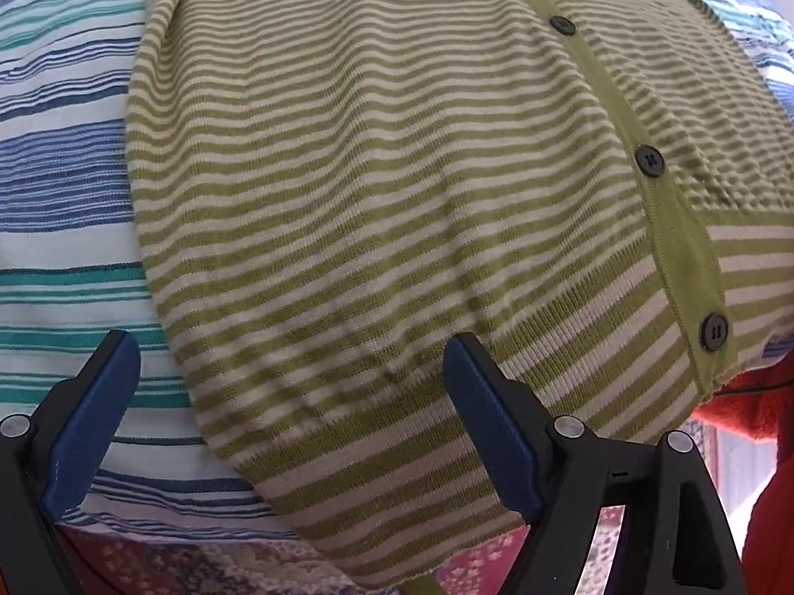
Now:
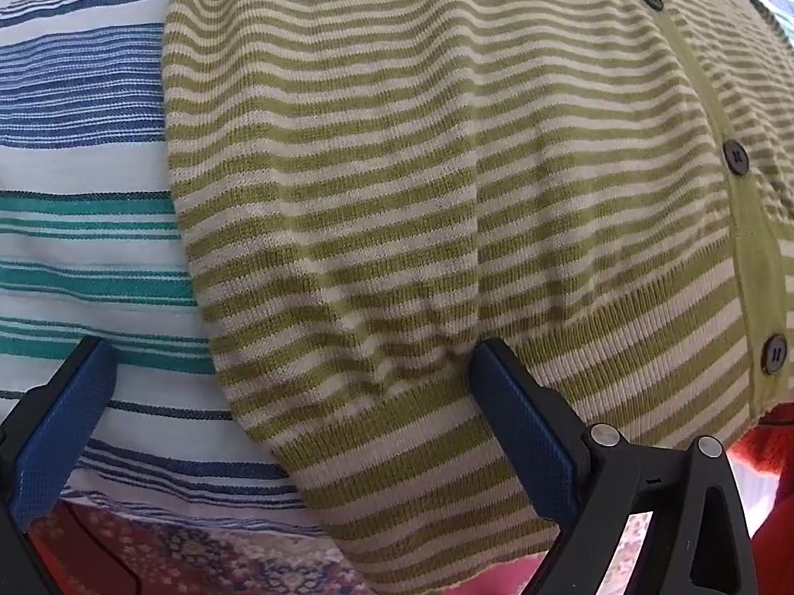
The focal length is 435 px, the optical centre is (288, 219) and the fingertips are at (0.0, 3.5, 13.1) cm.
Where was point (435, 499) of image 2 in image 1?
[386, 500]
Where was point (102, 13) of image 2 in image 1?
[74, 110]
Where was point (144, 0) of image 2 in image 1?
[108, 97]
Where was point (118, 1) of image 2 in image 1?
[87, 99]
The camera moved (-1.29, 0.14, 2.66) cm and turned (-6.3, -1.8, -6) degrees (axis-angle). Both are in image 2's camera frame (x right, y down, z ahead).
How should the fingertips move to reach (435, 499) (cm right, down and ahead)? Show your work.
Same point in image 1: (386, 500)
Lens distortion: too large to triangulate
Depth by eye ≈ 8.6 cm
Right of the camera ≈ 3.6 cm
Down from the camera ≈ 6.8 cm
From the fingertips = (right, down, depth) - fingertips = (3.6, 6.8, 8.6) - (0.0, 3.5, 13.1) = (3.6, 3.3, -4.5) cm
Between the fingers? no
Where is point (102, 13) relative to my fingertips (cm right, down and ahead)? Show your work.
Same point in image 1: (74, 110)
Lens distortion: too large to triangulate
Depth by eye ≈ 13.7 cm
Right of the camera ≈ -6.9 cm
Down from the camera ≈ -7.6 cm
From the fingertips = (right, down, depth) - fingertips = (-6.9, -7.6, 13.7) - (0.0, 3.5, 13.1) = (-6.9, -11.1, 0.6) cm
Between the fingers? no
